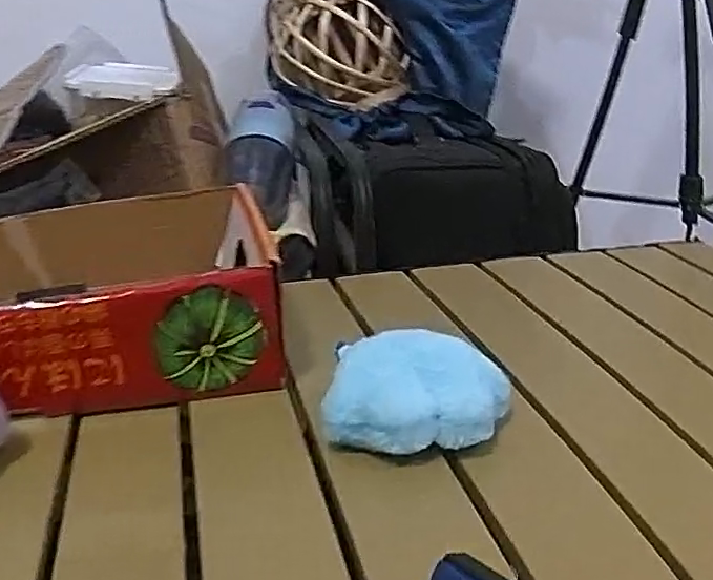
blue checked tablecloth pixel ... not in this picture
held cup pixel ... no held cup visible
